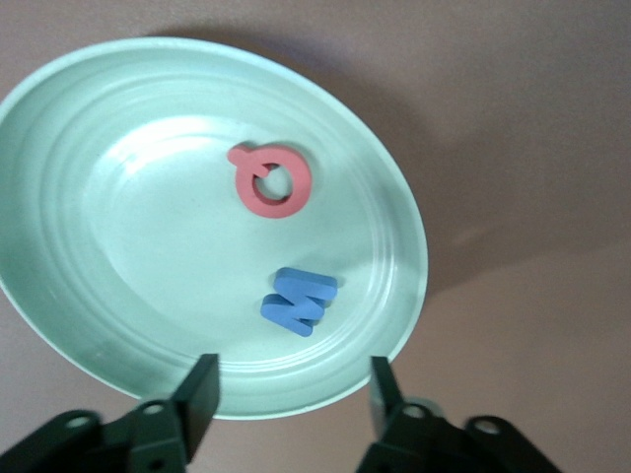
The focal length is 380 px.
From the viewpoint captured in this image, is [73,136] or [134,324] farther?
[134,324]

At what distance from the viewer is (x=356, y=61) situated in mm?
147

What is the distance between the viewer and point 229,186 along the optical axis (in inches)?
6.87

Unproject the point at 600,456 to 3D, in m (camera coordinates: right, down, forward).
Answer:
(0.199, 0.153, 0.269)

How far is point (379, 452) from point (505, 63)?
0.468 ft

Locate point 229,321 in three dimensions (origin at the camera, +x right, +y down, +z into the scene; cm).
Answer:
(-5.1, 4.6, 21.6)

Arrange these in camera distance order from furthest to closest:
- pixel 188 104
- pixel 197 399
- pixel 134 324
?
pixel 134 324 > pixel 188 104 > pixel 197 399

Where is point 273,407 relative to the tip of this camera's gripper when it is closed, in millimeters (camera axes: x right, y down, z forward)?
(-16, 35, 58)

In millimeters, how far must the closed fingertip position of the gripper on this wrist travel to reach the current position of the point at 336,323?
52

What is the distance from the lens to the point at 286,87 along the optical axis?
136 mm

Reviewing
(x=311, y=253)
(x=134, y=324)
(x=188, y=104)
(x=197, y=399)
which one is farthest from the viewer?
(x=134, y=324)

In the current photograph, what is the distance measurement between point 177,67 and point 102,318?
0.485 ft

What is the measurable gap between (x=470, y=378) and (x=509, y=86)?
171 millimetres

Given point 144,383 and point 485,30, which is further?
point 144,383

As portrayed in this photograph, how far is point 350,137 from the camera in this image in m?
0.14

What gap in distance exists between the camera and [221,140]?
0.536 feet

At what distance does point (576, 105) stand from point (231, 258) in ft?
0.55

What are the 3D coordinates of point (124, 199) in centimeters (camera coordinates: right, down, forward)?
(-9.2, -2.0, 18.1)

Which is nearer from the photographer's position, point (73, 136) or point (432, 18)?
point (432, 18)

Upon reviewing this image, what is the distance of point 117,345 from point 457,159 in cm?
20.7

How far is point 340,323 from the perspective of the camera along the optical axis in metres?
0.21

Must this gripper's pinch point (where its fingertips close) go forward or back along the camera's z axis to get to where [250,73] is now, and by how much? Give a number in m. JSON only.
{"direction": "back", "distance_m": 0.029}

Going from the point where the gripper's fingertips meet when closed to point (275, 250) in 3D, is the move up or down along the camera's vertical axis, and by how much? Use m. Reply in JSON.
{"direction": "up", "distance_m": 0.057}

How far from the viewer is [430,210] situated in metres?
0.18

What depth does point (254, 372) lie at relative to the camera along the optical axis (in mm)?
231

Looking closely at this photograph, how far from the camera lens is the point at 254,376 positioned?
231 millimetres

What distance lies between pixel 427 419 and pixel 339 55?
0.13 meters
